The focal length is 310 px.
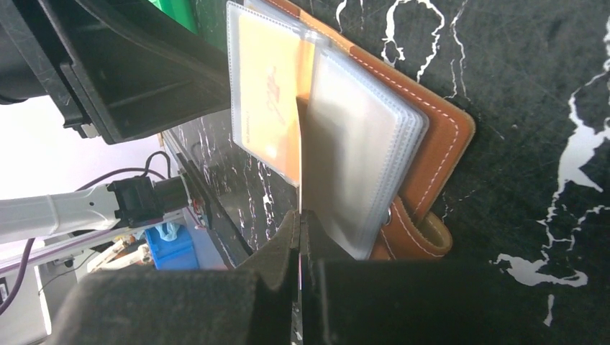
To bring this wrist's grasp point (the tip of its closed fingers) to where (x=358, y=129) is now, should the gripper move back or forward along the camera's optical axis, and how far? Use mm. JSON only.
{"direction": "back", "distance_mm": 31}

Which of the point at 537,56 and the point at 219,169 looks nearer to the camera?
the point at 537,56

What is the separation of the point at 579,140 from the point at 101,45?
0.20 meters

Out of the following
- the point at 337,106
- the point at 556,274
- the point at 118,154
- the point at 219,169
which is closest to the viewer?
the point at 556,274

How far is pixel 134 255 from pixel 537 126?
1.61 meters

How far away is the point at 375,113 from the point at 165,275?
9.0cm

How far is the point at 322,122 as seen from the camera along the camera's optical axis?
0.14 metres

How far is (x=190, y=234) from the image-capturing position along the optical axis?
909mm

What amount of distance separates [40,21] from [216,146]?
220mm

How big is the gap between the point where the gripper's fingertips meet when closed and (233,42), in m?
0.10

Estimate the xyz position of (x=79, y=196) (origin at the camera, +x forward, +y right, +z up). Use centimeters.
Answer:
(46.5, -34.1, -3.1)

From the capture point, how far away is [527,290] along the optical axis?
95 mm

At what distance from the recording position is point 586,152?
7.3 centimetres

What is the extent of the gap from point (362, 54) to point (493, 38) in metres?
0.05

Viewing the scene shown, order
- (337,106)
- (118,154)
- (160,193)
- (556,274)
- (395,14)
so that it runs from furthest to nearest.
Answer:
(118,154) > (160,193) > (337,106) > (395,14) > (556,274)

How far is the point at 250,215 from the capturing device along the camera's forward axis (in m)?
0.33

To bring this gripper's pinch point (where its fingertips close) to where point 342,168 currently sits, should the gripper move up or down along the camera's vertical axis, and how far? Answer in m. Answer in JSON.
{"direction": "up", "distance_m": 0.021}

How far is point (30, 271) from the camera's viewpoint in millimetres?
902

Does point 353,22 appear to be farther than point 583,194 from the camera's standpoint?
Yes

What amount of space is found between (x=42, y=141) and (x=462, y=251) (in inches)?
35.15

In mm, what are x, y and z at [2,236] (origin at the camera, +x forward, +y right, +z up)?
(387, -379, -76)

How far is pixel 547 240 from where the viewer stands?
86 mm

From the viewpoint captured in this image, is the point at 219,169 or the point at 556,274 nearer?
the point at 556,274

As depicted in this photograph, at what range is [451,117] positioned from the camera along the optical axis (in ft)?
0.31

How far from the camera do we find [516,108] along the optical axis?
0.274ft

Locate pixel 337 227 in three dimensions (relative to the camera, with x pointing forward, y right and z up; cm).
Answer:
(14.9, 1.5, -2.5)

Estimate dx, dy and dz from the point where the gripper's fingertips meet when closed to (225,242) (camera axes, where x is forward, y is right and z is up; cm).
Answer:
(35.5, -12.2, -9.1)
